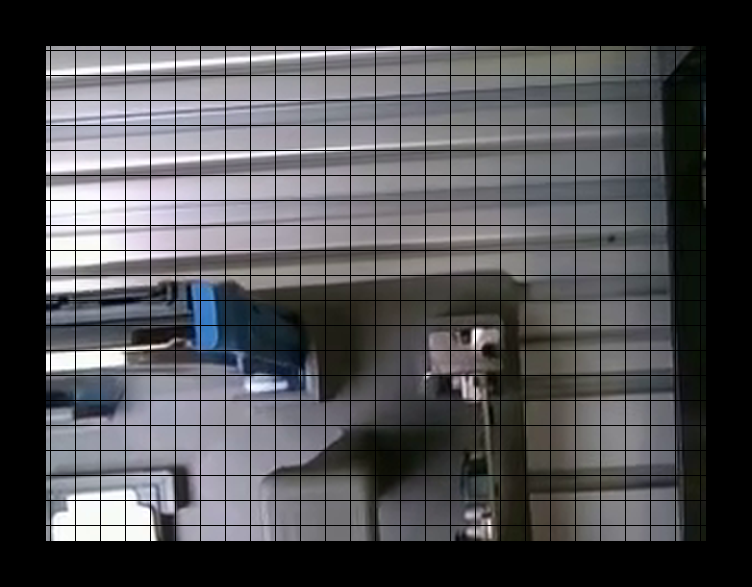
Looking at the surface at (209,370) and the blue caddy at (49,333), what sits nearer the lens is the blue caddy at (49,333).
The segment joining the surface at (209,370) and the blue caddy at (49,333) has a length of 67 millimetres.
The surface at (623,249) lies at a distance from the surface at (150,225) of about 197 millimetres.
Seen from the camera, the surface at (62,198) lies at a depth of 377 millimetres.
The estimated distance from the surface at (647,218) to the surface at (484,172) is 69 millimetres.
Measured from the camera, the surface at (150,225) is 373 millimetres away.
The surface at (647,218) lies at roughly 358 millimetres from the camera.
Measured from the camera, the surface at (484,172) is 366 millimetres away.
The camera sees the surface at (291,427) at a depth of 354 millimetres.
